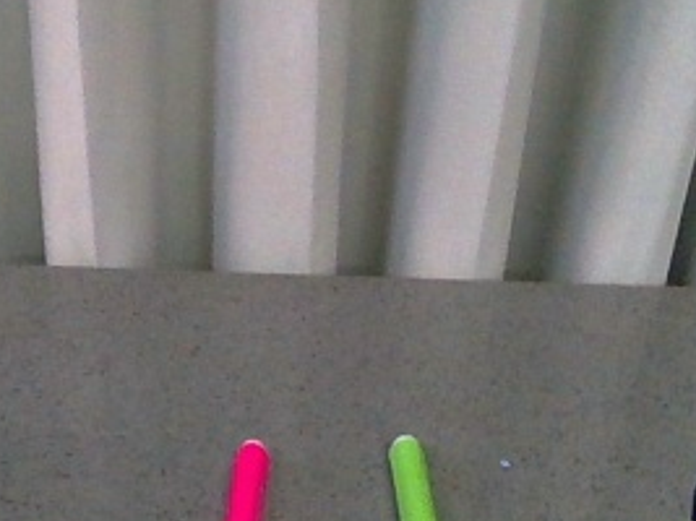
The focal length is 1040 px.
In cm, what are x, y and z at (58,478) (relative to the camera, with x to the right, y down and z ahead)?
(-13.6, 10.3, 47.7)

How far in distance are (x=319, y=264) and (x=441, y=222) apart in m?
0.081

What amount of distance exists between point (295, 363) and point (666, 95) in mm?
253

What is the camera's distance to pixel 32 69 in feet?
1.994

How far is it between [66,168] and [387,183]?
20.3cm

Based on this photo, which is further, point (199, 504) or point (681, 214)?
point (681, 214)

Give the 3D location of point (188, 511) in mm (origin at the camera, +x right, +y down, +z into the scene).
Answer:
(-72, 113, 466)

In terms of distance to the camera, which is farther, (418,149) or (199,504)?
(418,149)

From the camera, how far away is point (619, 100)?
62.7 cm

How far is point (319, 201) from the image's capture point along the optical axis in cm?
64.2

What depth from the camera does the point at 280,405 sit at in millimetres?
540

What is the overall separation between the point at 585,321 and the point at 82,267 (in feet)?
1.001

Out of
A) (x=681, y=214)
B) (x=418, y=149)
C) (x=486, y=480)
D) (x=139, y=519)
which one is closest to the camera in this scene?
(x=139, y=519)

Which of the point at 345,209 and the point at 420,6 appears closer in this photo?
the point at 420,6

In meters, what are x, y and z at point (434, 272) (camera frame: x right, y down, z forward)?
(0.052, 0.007, 0.673)

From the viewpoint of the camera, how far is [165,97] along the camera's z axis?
630mm

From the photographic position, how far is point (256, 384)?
0.554 metres

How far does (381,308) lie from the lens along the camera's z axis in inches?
24.83

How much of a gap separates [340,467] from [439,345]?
125 millimetres

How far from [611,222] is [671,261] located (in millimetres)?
55

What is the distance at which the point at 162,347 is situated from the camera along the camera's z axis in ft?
1.888

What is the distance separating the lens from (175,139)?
647mm

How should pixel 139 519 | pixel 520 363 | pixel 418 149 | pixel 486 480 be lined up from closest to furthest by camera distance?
1. pixel 139 519
2. pixel 486 480
3. pixel 520 363
4. pixel 418 149
